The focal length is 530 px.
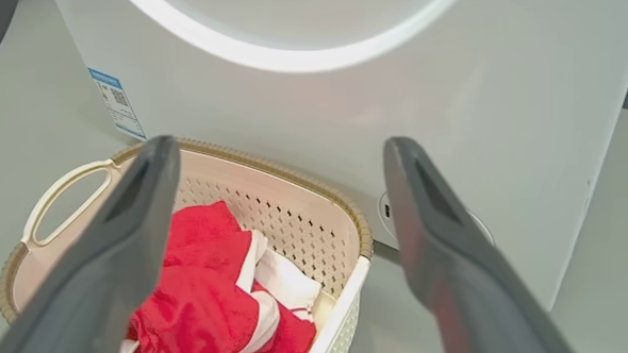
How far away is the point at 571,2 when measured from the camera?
11.23 inches

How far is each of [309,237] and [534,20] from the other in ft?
0.891

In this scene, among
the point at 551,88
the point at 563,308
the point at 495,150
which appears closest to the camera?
the point at 551,88

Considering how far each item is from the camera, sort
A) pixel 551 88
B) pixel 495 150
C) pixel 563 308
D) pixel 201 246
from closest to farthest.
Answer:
pixel 551 88
pixel 495 150
pixel 201 246
pixel 563 308

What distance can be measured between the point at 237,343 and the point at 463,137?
0.741 feet

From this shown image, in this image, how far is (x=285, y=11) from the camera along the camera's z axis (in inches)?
16.38

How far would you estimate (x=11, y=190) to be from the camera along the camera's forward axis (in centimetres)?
68.0

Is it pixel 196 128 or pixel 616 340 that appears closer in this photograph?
pixel 616 340

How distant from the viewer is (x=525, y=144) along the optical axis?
36.8 centimetres

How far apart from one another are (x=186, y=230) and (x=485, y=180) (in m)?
0.254

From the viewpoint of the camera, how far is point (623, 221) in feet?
1.899

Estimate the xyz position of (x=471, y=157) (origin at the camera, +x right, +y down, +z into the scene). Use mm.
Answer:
(115, -15, 403)

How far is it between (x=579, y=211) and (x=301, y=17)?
0.245 m

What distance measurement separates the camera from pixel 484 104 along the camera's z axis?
36.1cm

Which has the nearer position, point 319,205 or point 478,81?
point 478,81

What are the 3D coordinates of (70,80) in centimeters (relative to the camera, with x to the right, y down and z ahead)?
(-42.0, -16.3, 85.8)

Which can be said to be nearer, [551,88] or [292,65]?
[551,88]

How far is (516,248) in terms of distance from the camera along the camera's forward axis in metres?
0.447

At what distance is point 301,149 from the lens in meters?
0.501

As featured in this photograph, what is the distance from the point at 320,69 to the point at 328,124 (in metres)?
0.060

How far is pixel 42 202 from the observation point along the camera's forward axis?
0.437m

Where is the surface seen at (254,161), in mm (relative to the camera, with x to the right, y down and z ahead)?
(-54, -14, 481)

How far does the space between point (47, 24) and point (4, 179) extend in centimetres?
46.2
